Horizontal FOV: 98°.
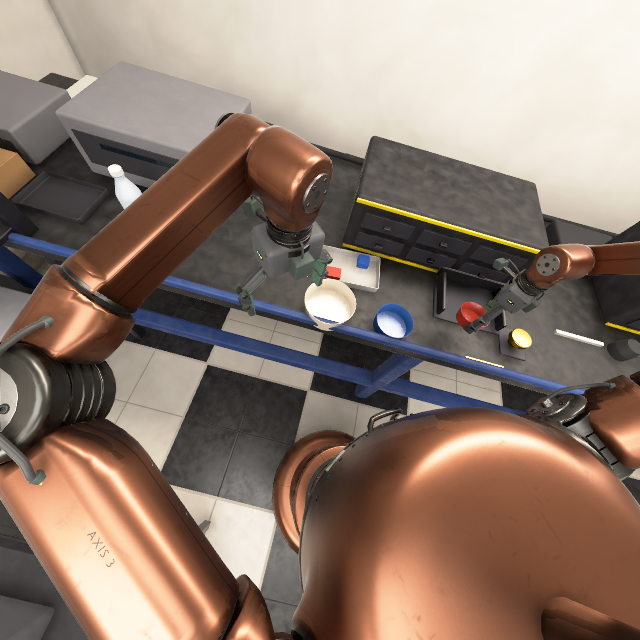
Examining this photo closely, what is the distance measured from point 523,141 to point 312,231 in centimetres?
171.5

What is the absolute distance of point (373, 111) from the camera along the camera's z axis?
4.863 feet

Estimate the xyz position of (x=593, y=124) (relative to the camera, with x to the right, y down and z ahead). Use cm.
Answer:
(131.9, -94.3, 132.4)

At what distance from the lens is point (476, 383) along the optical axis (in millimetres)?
1761

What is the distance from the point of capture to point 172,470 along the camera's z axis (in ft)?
4.337

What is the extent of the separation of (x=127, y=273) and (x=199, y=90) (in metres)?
1.051

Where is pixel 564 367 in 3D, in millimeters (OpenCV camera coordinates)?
(828, 161, 929)

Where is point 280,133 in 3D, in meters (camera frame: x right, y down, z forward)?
(-0.041, -0.196, 0.288)

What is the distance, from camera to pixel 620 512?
28.4 centimetres

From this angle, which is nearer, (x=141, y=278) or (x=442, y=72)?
(x=141, y=278)

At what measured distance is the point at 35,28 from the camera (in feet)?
4.482

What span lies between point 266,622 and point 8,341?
1.063ft

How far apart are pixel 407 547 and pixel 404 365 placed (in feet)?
2.689

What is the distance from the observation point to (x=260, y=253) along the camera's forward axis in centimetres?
39.6

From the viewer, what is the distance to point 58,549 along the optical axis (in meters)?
0.214

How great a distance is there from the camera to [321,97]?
1480 mm

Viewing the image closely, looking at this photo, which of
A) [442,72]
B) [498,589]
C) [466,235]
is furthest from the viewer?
[442,72]

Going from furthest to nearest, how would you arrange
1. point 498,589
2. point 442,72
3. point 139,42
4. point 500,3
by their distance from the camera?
point 139,42, point 442,72, point 500,3, point 498,589

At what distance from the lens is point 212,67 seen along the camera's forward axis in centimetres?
147.3

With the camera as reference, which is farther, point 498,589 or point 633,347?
point 633,347

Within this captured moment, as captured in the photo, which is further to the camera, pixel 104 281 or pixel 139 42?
pixel 139 42

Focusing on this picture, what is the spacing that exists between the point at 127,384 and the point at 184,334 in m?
0.488

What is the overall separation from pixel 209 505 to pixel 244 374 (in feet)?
2.071
